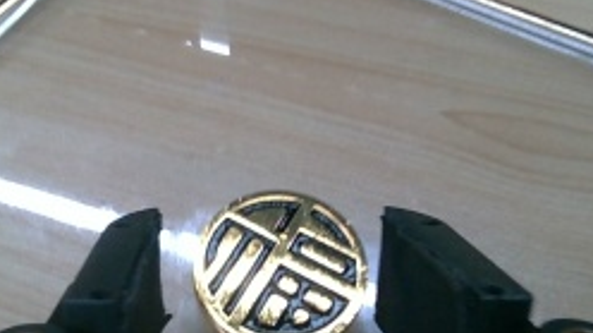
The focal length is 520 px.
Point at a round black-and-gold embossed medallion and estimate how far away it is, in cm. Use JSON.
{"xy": [280, 269], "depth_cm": 8.8}
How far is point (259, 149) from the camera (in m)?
0.147
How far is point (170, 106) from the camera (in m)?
0.155
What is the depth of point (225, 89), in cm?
15.8
